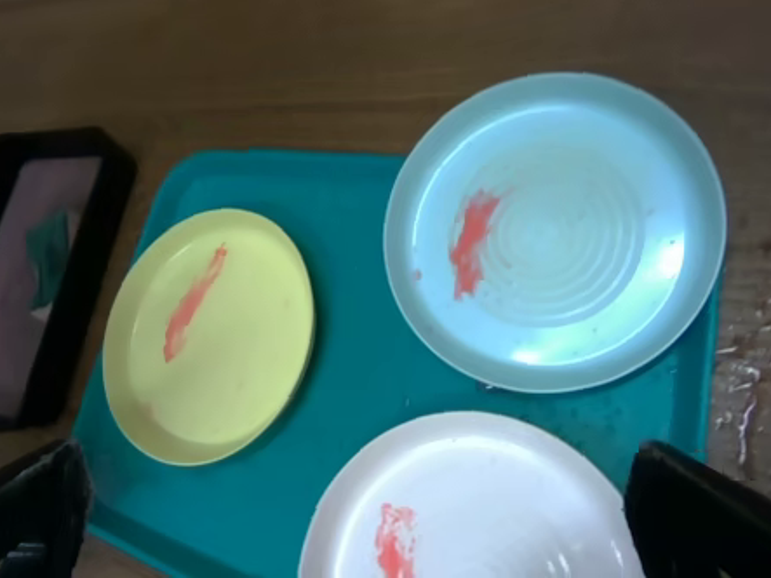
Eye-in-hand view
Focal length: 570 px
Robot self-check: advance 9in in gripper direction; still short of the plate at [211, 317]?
yes
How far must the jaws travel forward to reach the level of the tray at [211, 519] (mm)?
198
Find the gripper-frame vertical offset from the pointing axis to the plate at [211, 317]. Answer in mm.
down: 144
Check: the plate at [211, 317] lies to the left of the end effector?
yes
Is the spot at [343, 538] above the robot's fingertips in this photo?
no
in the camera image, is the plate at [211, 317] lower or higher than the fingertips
higher
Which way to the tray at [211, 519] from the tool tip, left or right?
left
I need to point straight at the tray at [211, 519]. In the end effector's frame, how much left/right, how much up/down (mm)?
left: 98 and down: 242
